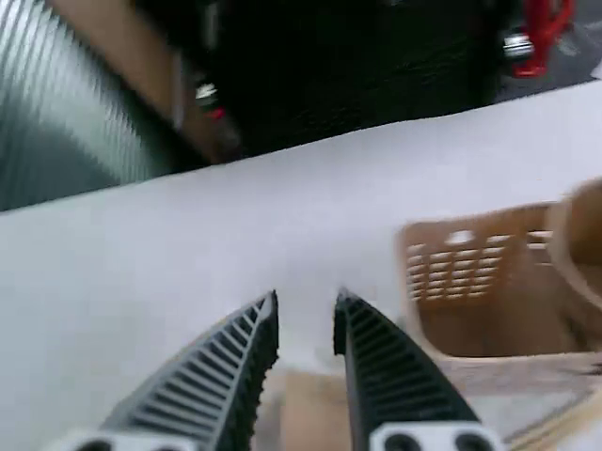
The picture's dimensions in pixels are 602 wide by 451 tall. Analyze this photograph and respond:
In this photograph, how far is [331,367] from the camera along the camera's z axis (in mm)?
347

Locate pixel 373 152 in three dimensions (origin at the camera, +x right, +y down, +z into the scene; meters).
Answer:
(0.076, -0.077, 0.440)

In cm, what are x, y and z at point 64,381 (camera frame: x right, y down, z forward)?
(-21.3, 14.0, 38.5)

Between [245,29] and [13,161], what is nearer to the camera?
[245,29]

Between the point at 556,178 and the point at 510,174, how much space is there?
0.126ft

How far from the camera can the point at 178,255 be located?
0.426 m

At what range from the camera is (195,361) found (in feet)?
0.320

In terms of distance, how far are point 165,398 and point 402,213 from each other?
34.1 cm

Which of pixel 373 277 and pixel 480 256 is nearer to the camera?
pixel 480 256

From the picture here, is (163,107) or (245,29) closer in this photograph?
(245,29)

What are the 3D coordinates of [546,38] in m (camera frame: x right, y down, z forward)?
(0.756, -0.578, 1.305)

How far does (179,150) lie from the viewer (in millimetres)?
1314

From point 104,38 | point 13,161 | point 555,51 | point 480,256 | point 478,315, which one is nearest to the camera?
point 480,256

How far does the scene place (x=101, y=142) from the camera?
1029 mm

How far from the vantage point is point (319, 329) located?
36.4 centimetres

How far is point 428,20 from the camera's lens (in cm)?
54.1

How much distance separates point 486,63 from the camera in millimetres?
644

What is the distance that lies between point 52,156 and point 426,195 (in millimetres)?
792

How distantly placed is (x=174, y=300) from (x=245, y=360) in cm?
32.3

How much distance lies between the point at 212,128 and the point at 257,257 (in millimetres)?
1161

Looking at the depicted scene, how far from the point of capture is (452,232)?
0.235 m

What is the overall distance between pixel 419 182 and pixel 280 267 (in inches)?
6.21

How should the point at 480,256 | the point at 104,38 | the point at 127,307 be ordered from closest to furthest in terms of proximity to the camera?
1. the point at 480,256
2. the point at 127,307
3. the point at 104,38
